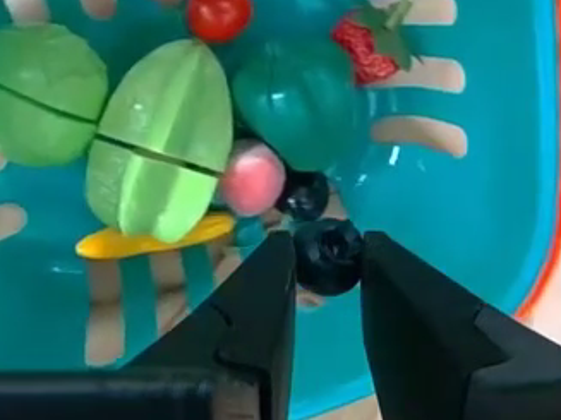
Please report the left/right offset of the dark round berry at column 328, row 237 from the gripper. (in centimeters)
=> left: 0.2
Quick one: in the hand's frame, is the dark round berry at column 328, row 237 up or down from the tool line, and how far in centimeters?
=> up: 0.6
